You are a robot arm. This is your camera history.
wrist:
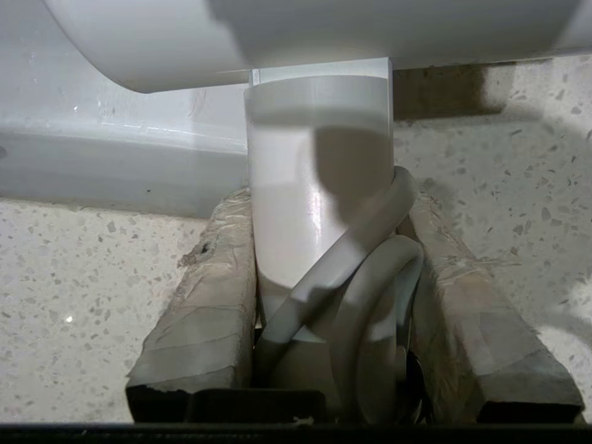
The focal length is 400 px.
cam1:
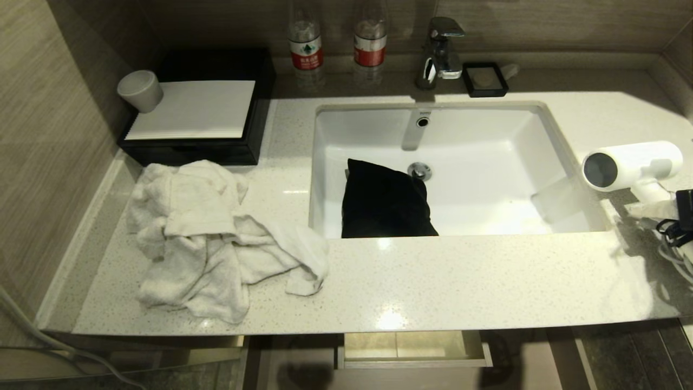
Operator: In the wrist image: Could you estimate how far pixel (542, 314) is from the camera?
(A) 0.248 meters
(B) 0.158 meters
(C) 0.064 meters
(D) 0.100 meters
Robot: B
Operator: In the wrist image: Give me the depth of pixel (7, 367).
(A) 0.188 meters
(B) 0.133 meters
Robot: A
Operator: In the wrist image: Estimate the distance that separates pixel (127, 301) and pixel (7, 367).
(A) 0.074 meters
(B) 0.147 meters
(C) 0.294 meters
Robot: A
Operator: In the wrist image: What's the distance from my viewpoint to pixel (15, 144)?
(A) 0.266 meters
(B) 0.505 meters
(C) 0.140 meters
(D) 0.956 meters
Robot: A
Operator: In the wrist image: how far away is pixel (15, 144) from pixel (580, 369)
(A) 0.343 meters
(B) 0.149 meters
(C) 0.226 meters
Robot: A
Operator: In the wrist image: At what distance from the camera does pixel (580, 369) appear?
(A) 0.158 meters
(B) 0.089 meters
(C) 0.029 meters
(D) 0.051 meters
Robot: A
